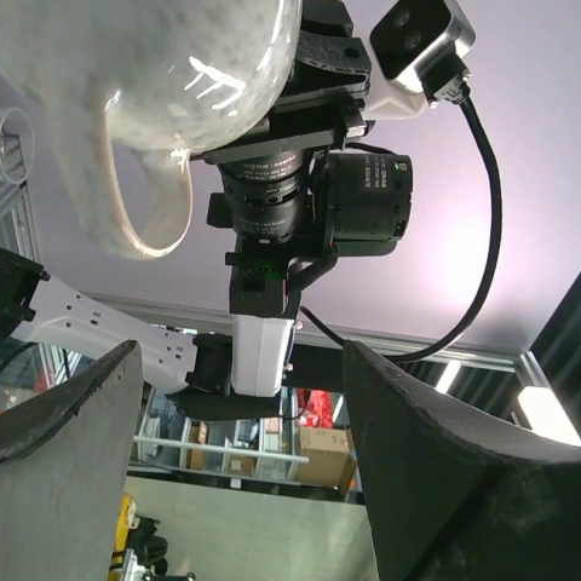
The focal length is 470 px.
Question: Quick check: is the handle @ (79, 126) within 180 mm of the fingertips on the gripper, as the crow flies?
Answer: Yes

Question: In the picture, would the scuffed tan mug @ (170, 79) be moved right or left to get to the handle @ (79, 126)?
Answer: Left

Question: Would the gripper's fingertips be past the scuffed tan mug @ (170, 79) after a 55 mm push forward?
Answer: Yes

